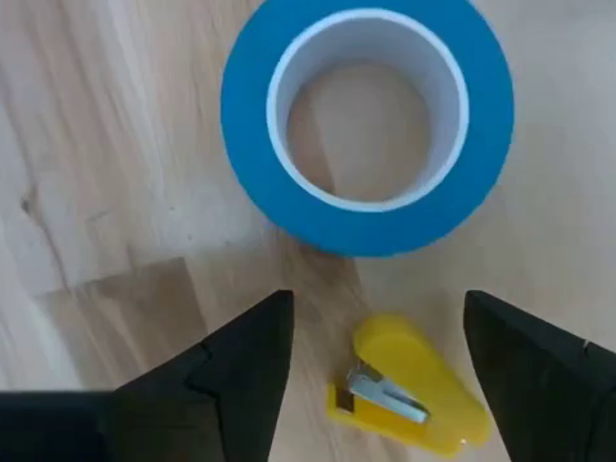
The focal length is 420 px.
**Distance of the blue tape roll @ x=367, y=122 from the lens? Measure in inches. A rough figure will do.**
By my estimate, the blue tape roll @ x=367, y=122 is 4 inches from the camera.

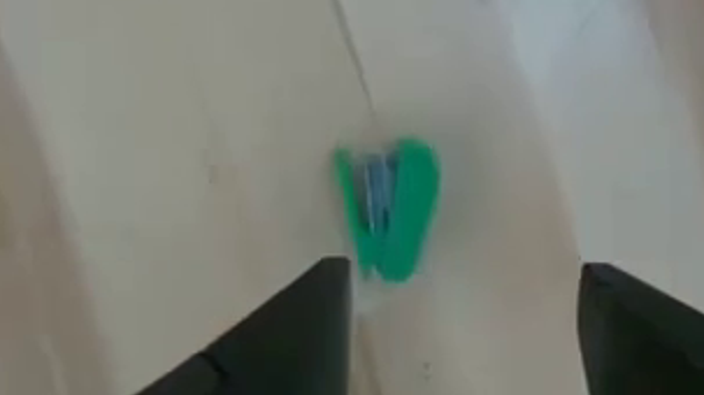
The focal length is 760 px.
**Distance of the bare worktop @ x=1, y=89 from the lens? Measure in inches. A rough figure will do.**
By my estimate, the bare worktop @ x=1, y=89 is 9 inches from the camera.

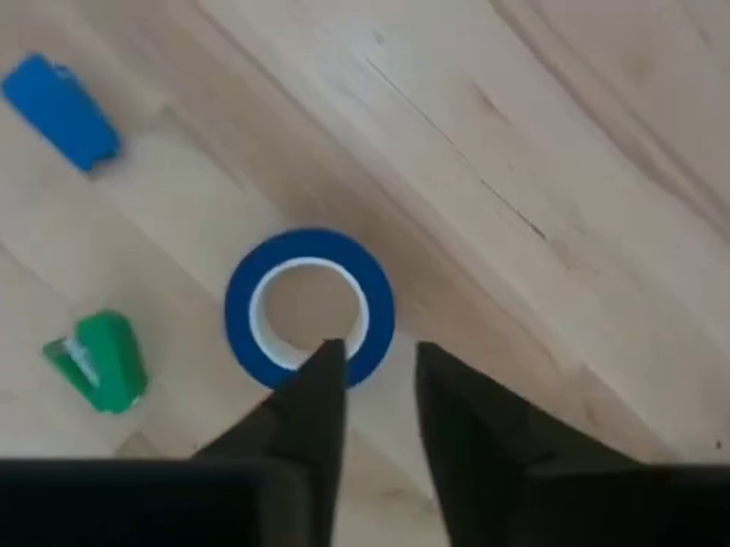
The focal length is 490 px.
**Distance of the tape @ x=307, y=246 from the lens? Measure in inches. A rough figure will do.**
By my estimate, the tape @ x=307, y=246 is 7 inches from the camera.

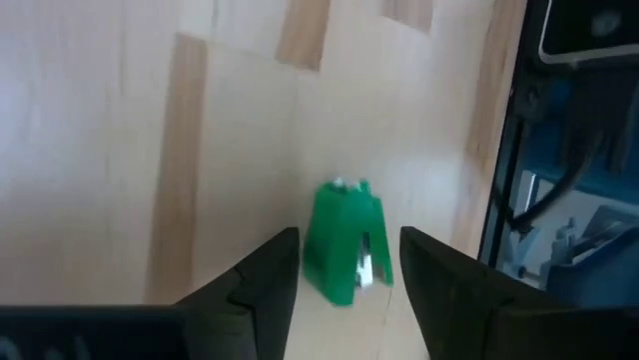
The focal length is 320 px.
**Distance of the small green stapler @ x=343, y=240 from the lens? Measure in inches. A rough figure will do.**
By my estimate, the small green stapler @ x=343, y=240 is 4 inches from the camera.

